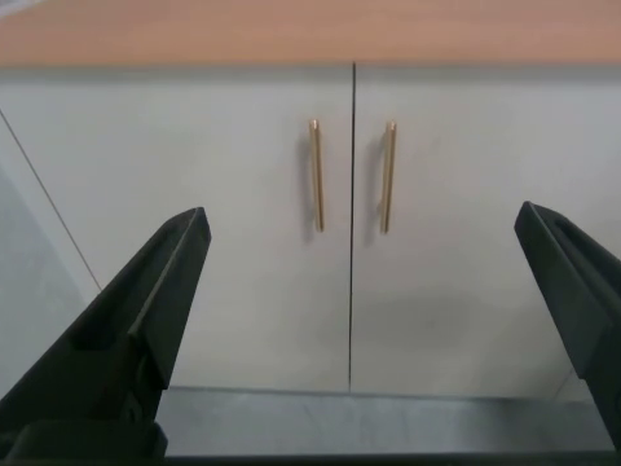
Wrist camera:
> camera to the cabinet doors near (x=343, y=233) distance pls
About 57.4 centimeters from the camera.
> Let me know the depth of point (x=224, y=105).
It's roughly 46.3 centimeters from the lens.
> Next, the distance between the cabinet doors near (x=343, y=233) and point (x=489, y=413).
roughly 62.0 centimeters
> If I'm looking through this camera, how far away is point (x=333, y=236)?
I'd estimate 57.9 centimeters.
